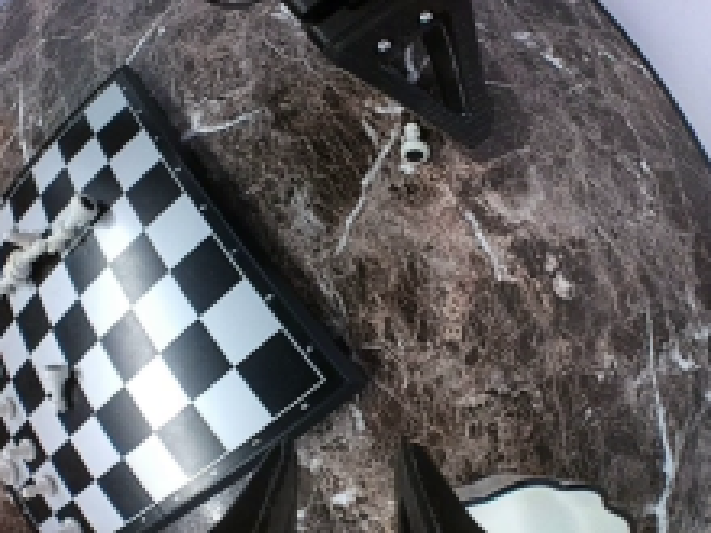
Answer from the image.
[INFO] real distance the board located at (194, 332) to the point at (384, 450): 4.5 inches
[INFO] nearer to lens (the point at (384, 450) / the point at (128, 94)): The point at (384, 450)
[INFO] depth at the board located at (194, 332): 7.2 inches
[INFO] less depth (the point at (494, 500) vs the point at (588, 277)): The point at (494, 500)
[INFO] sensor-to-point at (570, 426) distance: 6.8 inches
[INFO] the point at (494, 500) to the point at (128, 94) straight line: 12.7 inches
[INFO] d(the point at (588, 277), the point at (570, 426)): 3.3 inches
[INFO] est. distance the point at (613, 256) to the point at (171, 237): 9.9 inches
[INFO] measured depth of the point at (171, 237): 7.7 inches
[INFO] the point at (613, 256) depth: 7.3 inches
